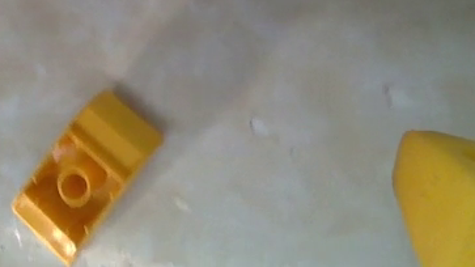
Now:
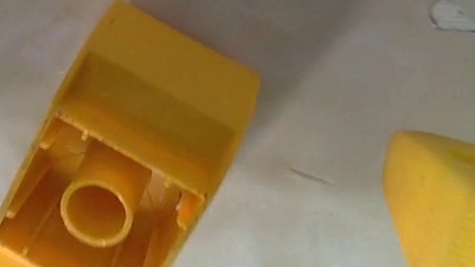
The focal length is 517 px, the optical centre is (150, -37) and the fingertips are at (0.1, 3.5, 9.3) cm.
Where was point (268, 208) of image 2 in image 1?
[162, 217]
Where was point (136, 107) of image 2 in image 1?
[103, 138]
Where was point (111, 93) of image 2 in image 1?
[93, 129]
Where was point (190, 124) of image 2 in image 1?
[124, 150]
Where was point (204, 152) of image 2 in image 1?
[129, 164]
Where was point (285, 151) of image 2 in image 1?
[175, 184]
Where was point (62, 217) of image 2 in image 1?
[57, 186]
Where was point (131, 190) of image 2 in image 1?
[93, 178]
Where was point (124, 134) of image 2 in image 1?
[95, 150]
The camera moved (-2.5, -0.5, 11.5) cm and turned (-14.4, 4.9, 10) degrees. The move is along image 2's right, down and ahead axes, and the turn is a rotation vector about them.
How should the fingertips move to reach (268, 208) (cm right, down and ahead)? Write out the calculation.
In image 1: (162, 217)
Lens distortion: small
Corrected for the turn = (162, 217) rotated by (14.4, -4.9, -10) degrees = (148, 69)
Shift in y = 69 - 208 = -139 px
Pixels from centre = 69 - (-37) = 106 px
Depth = (focal length · move down - pixels from centre · move ahead) / shift = (517 · (-0.5) - 106 · 11.5) / (-139) = (-258.5 - 1219) / (-139) = -1477.5 / (-139) = 10.6 cm
Right of the camera = (x - centre x) · depth / focal length = (268 - 150) · 10.6 / 517 = 2.4 cm
Down from the camera = (y - centre y) · depth / focal length = (208 - (-37)) · 10.6 / 517 = 5.0 cm
Offset = (right, down, depth) - fingertips = (2.4, 5.0, 10.6) - (0.1, 3.5, 9.3) = (2.3, 1.5, 1.3) cm
Would the fingertips close on that exact spot? no
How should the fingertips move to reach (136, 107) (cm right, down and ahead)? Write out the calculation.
In image 1: (103, 138)
Lens distortion: small
Corrected for the turn = (103, 138) rotated by (14.4, -4.9, -10) degrees = (80, 12)
Shift in y = 12 - 107 = -95 px
Pixels from centre = 12 - (-37) = 49 px
Depth = (focal length · move down - pixels from centre · move ahead) / shift = (517 · (-0.5) - 49 · 11.5) / (-95) = (-258.5 - 563.5) / (-95) = -822 / (-95) = 8.7 cm
Right of the camera = (x - centre x) · depth / focal length = (136 - 150) · 8.7 / 517 = -0.2 cm
Down from the camera = (y - centre y) · depth / focal length = (107 - (-37)) · 8.7 / 517 = 2.4 cm
Offset = (right, down, depth) - fingertips = (-0.2, 2.4, 8.7) - (0.1, 3.5, 9.3) = (-0.3, -1.1, -0.6) cm
Would the fingertips close on that exact spot? maybe
